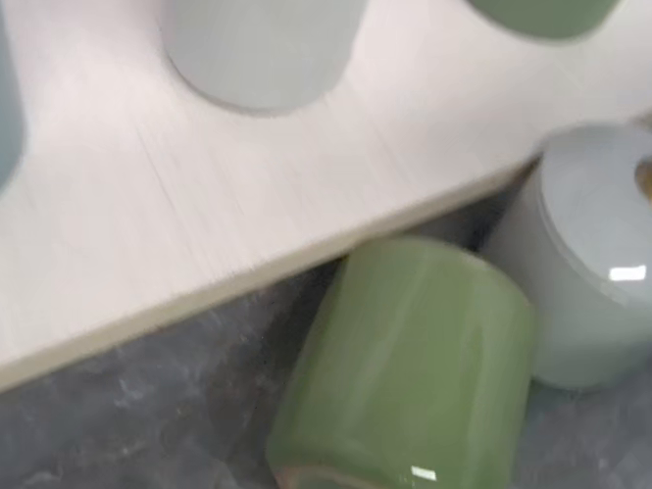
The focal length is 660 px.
[request] What is the range offset of pixel <577, 395> behind pixel <234, 99>?
(a) 14 millimetres (b) 28 millimetres (c) 7 millimetres (d) 56 millimetres
[reply] d
[request] Is the camera closer to pixel <601, 273> than to pixel <645, 73>?
(a) Yes (b) No
[reply] a
[request] Which lies at a shorter distance from the camera: pixel <606, 119> or pixel <331, 377>?
(a) pixel <331, 377> (b) pixel <606, 119>
[reply] a
[request] please estimate depth for pixel <110, 285>
(a) 200 millimetres (b) 110 millimetres
[reply] a
